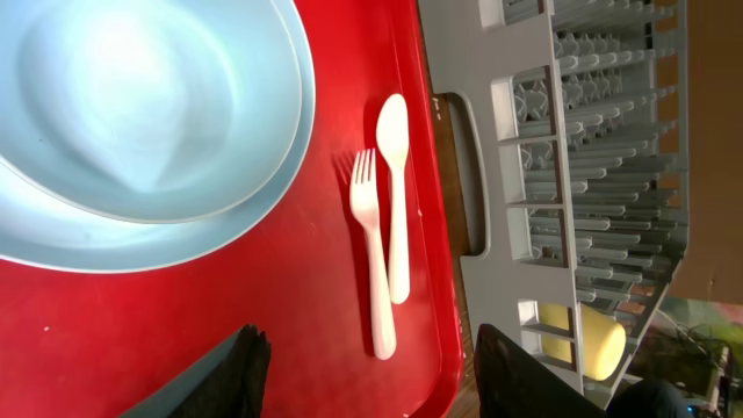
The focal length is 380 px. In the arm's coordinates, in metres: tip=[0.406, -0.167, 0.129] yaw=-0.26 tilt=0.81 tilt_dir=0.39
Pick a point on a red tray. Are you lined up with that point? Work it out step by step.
Red tray: at (135, 324)
Spot straight below the gripper: (202, 271)
Gap right in the image ≈ -0.031 m
Gap up in the image ≈ -0.024 m
Image right, in the arm's axes = (cos(yaw), sin(yaw)) = (cos(-0.26), sin(-0.26)) = (0.966, -0.257)
Image up, in the arm's axes = (-sin(yaw), cos(yaw)) = (0.257, 0.966)
Move = gap right × image right + gap up × image up = -0.031 × (0.966, -0.257) + (-0.024) × (0.257, 0.966) = (-0.036, -0.015) m
New position = tip + move = (0.406, -0.167) + (-0.036, -0.015) = (0.370, -0.182) m
Length of the move = √((-0.036)² + (-0.015)²) = 0.039 m
Lined up (within 0.02 m)? 0.039 ≥ 0.02, so no
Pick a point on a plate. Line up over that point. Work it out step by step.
Plate: at (58, 237)
Spot straight below the gripper: (202, 271)
Gap right in the image ≈ -0.060 m
Gap up in the image ≈ 0.021 m
Image right, in the arm's axes = (cos(yaw), sin(yaw)) = (cos(-0.26), sin(-0.26)) = (0.966, -0.257)
Image up, in the arm's axes = (-sin(yaw), cos(yaw)) = (0.257, 0.966)
Move = gap right × image right + gap up × image up = -0.060 × (0.966, -0.257) + 0.021 × (0.257, 0.966) = (-0.053, 0.036) m
New position = tip + move = (0.406, -0.167) + (-0.053, 0.036) = (0.353, -0.131) m
Length of the move = √((-0.053)² + 0.036²) = 0.064 m
Lined up to begin with (within 0.02 m)? 0.064 ≥ 0.02, so no
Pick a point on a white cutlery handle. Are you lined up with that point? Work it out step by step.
White cutlery handle: at (383, 323)
Spot straight below the gripper: (202, 271)
Gap right in the image ≈ 0.127 m
Gap up in the image ≈ -0.051 m
Image right, in the arm's axes = (cos(yaw), sin(yaw)) = (cos(-0.26), sin(-0.26)) = (0.966, -0.257)
Image up, in the arm's axes = (-sin(yaw), cos(yaw)) = (0.257, 0.966)
Move = gap right × image right + gap up × image up = 0.127 × (0.966, -0.257) + (-0.051) × (0.257, 0.966) = (0.110, -0.082) m
New position = tip + move = (0.406, -0.167) + (0.110, -0.082) = (0.516, -0.249) m
Length of the move = √(0.110² + (-0.082)²) = 0.137 m
Lined up (within 0.02 m)? 0.137 ≥ 0.02, so no
